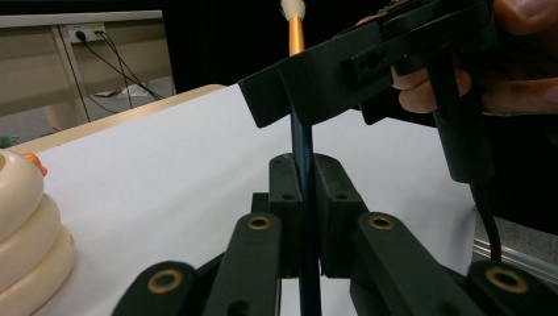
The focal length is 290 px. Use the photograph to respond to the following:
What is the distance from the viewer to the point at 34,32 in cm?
123.4

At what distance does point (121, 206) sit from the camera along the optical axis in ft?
0.99

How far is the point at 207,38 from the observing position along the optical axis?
4.299ft

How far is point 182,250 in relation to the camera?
253 mm

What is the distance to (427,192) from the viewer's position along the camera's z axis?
0.34m

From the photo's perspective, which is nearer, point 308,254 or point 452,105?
point 308,254

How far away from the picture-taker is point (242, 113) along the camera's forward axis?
20.68 inches

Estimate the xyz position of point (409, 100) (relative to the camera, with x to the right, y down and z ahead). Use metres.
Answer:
(0.087, -0.038, 0.189)

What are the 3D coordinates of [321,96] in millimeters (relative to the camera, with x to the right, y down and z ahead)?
(15, -21, 99)

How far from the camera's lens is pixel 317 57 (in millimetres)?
96

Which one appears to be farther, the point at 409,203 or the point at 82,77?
the point at 82,77

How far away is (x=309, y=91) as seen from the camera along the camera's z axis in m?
0.10

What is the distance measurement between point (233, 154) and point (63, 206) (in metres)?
0.20

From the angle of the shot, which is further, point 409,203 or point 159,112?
point 159,112

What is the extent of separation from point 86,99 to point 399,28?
5.768 feet

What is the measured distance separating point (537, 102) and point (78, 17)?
5.424 feet

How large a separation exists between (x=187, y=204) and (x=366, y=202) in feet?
0.65

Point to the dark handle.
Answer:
[302, 134]
